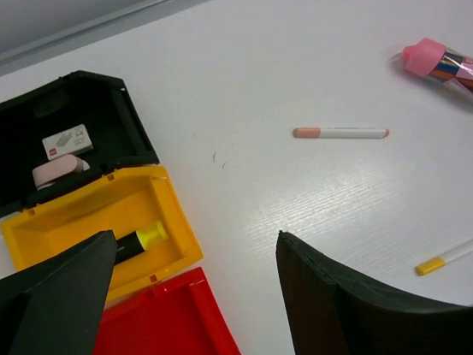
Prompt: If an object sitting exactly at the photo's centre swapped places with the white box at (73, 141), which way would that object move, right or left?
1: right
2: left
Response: 2

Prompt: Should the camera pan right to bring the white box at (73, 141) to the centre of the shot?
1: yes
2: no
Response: 2

